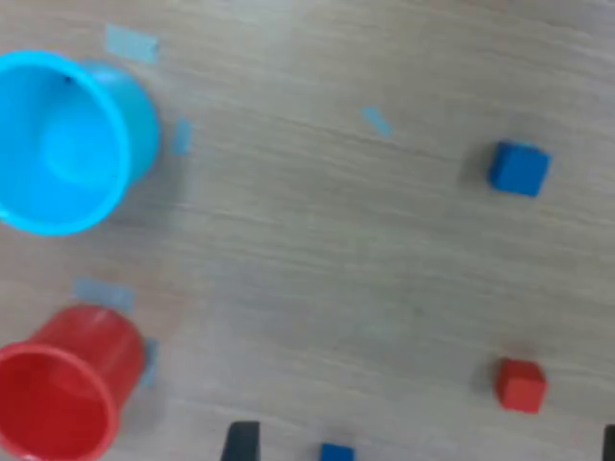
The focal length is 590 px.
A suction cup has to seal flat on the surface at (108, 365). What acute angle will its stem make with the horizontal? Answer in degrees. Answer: 8
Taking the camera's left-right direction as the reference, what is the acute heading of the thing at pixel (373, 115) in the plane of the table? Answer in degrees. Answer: 44
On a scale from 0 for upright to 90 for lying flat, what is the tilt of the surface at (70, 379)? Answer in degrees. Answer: 84
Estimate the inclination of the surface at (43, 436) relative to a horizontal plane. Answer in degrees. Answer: 88
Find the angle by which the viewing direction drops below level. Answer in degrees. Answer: 70
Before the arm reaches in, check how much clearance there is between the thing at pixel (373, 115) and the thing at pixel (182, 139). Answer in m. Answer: 0.111
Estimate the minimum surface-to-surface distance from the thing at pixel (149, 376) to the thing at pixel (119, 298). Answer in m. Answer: 0.024
